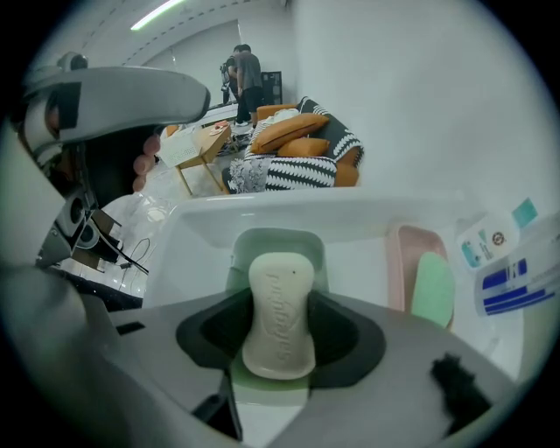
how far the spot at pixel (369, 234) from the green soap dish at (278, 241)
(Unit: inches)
Approximately 3.9 in

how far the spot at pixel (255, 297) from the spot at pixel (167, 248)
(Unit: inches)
Approximately 4.4 in

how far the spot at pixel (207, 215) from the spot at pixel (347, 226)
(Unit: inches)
Approximately 6.0 in

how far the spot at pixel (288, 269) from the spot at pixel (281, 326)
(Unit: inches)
Approximately 1.7 in

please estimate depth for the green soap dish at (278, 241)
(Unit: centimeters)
Approximately 12.4 cm

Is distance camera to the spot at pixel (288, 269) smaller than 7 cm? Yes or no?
No

